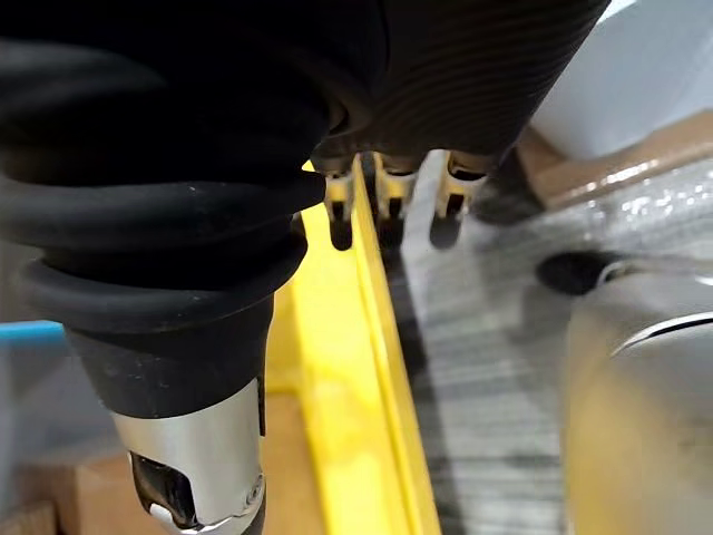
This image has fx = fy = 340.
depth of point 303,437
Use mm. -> ~484 millimeters.
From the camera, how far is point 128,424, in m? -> ~0.073 meters.
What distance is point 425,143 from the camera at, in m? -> ~0.095 meters.
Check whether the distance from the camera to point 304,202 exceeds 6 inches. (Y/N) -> N.
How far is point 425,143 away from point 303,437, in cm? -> ~47.9 centimeters.
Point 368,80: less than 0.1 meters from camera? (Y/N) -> Y.
